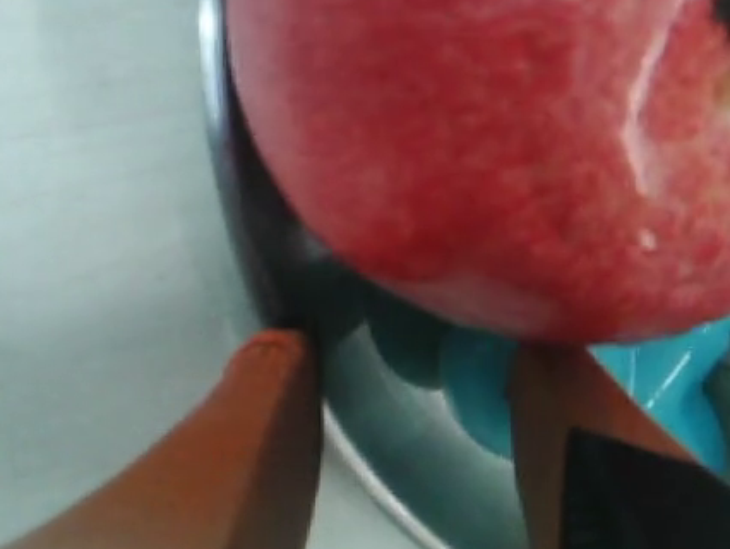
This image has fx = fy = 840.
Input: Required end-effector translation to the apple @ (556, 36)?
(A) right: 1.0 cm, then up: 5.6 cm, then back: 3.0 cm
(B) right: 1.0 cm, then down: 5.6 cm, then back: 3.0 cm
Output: A
